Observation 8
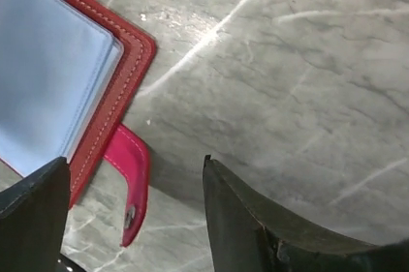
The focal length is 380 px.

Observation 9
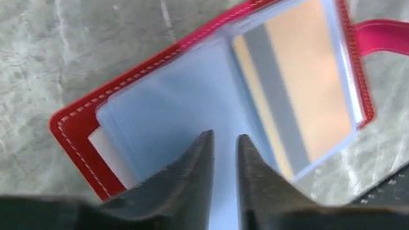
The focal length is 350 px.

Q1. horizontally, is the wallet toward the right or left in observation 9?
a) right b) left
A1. a

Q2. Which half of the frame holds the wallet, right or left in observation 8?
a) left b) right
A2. a

